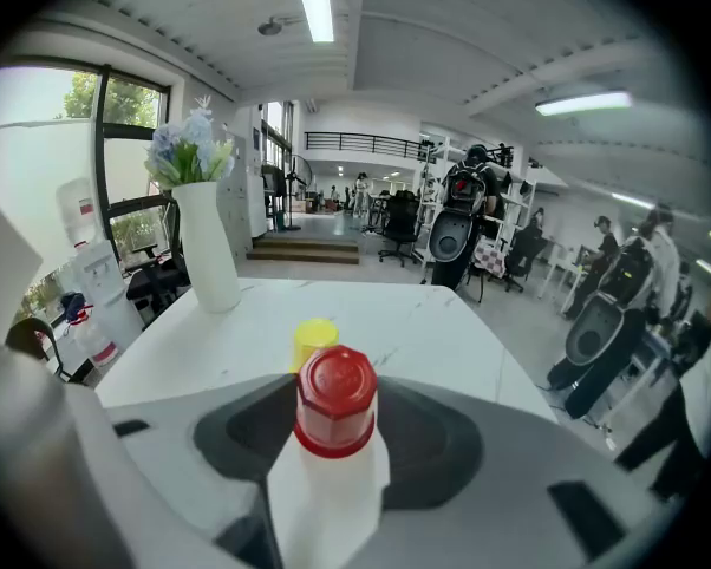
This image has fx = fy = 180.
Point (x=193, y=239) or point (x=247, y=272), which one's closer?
Point (x=193, y=239).
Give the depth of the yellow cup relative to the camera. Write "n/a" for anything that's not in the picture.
0.18 m.
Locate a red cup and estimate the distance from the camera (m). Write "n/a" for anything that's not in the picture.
(x=337, y=396), 0.09 m
